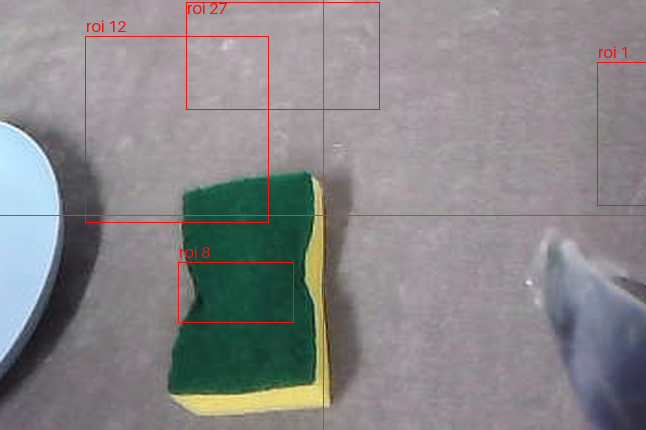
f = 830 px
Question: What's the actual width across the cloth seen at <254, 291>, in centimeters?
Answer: 6.0 centimeters.

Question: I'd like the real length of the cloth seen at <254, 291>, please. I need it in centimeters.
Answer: 10.4 centimeters.

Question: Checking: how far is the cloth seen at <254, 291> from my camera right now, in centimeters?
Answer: 36.7 centimeters.

